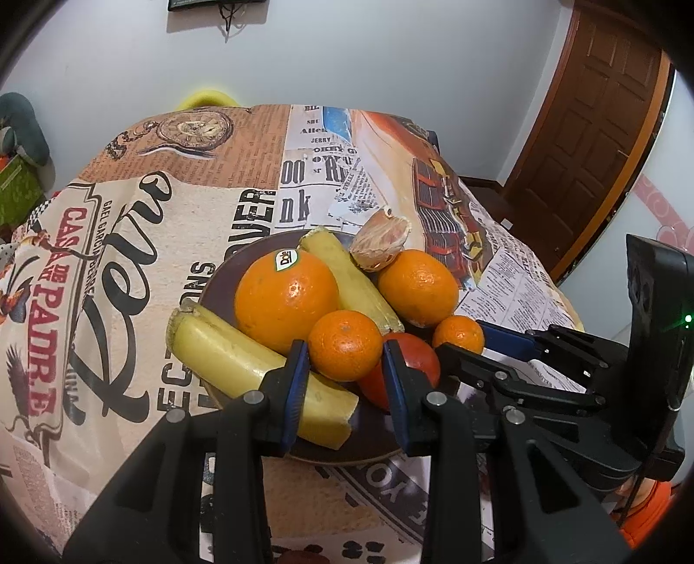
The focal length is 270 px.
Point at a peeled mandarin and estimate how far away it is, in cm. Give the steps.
Location: (382, 243)
Opposite edges: (358, 266), (400, 217)
Size in pixels = √((400 − 358)² + (266 − 217)²) = 65 px
Physical size ≈ 4.5 cm
Depth = focal length × physical size ÷ size in pixels = 270 × 4.5 ÷ 65 = 18.7 cm
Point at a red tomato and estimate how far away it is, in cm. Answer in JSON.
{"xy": [417, 360], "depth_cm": 14.0}
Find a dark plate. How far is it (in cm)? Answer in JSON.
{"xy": [217, 282], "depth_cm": 17.6}
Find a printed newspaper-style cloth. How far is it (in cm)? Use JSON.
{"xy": [130, 260], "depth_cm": 18.2}
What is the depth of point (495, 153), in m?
1.642
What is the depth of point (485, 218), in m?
0.365
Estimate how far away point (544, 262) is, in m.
1.426
